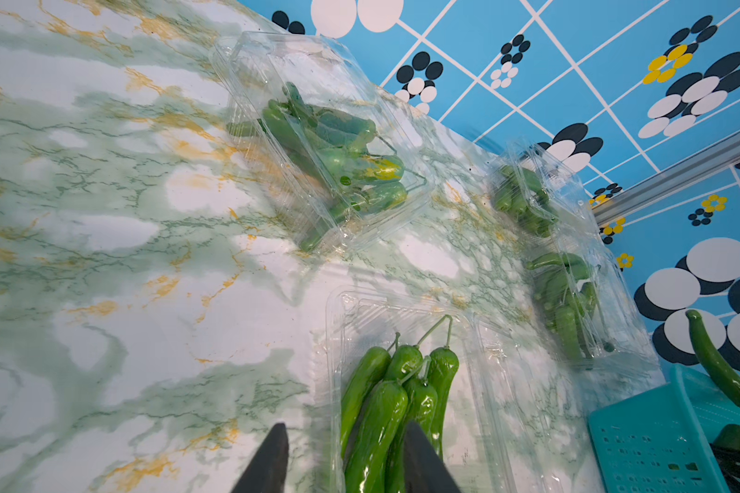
> I need the gripper to get away from the container @ x=345, y=124. In the image, should it go down or up?
down
> Moving the gripper 10 centimeters ahead, are its fingertips left short of the container @ x=345, y=124? (yes/no)
Yes
